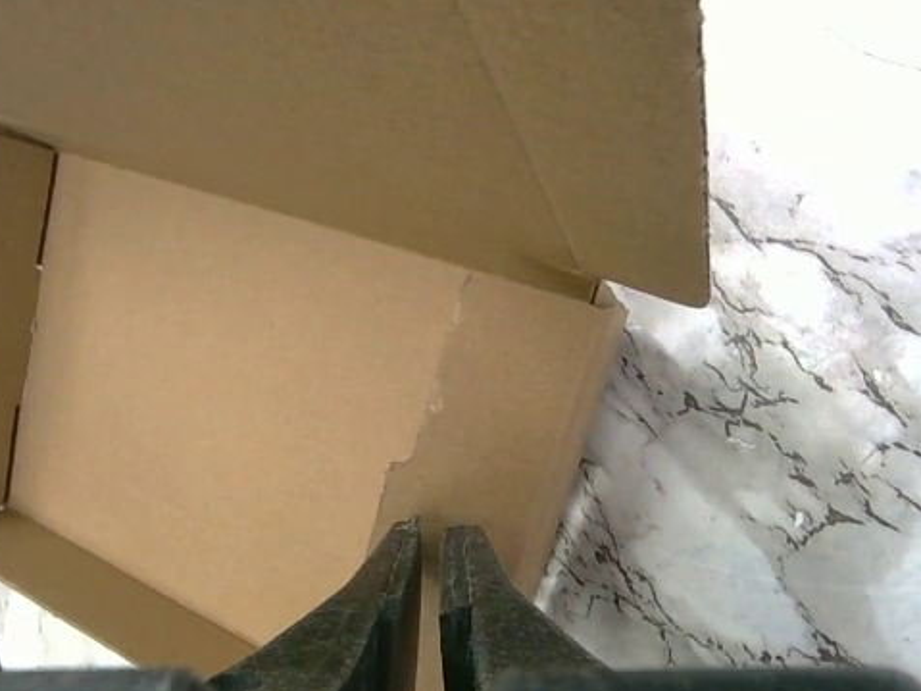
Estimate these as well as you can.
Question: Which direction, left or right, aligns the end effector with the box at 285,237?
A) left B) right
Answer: A

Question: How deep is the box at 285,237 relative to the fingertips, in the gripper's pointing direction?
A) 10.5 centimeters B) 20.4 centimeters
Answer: A

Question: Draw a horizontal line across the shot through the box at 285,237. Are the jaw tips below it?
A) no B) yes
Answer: B

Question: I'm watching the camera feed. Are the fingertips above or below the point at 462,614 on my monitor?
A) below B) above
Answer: B

